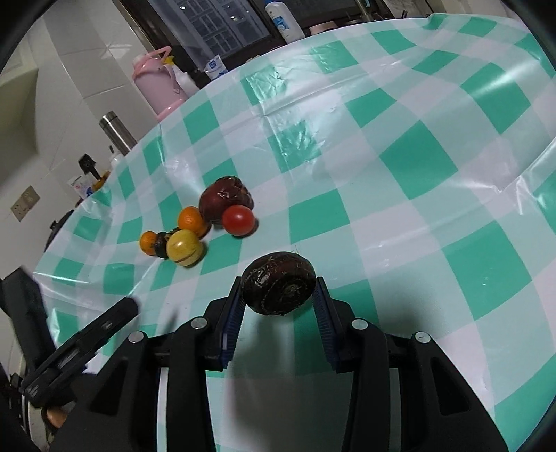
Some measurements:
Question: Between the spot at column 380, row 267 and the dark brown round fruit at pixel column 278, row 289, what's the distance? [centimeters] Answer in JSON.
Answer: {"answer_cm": 7.6}

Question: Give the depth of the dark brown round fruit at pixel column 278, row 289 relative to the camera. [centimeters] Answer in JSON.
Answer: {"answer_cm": 10.2}

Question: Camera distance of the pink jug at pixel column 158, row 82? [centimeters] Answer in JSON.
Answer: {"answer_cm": 50.0}

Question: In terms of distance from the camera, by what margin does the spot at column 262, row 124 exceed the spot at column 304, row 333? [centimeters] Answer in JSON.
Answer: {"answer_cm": 13.7}

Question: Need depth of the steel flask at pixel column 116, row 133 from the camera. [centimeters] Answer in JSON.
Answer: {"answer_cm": 46.5}

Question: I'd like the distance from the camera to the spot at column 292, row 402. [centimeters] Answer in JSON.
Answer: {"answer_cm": 9.6}

